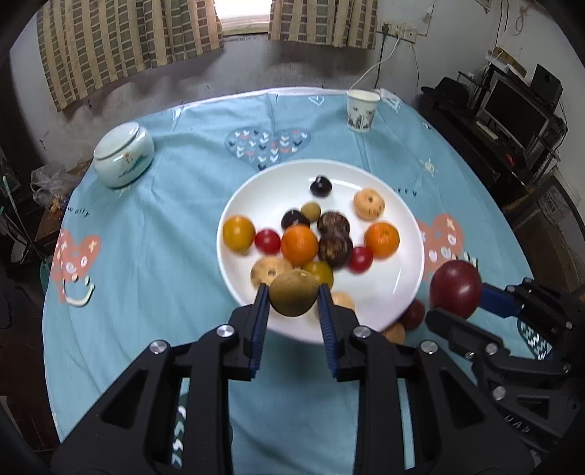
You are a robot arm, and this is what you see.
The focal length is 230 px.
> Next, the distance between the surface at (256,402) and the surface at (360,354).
About 183 millimetres, straight-line.
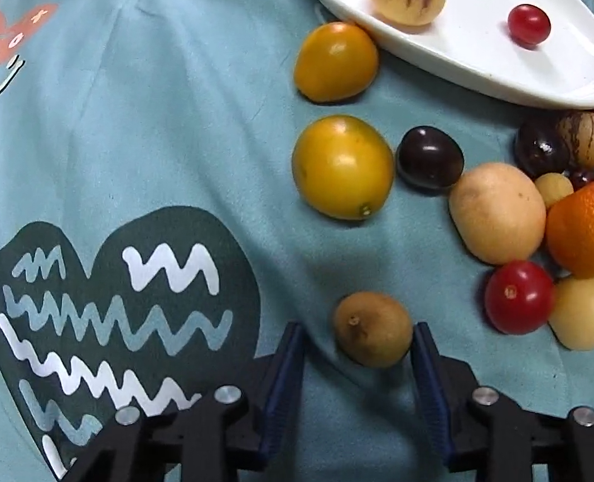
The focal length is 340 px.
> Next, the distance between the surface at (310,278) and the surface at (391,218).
About 43 millimetres, straight-line.
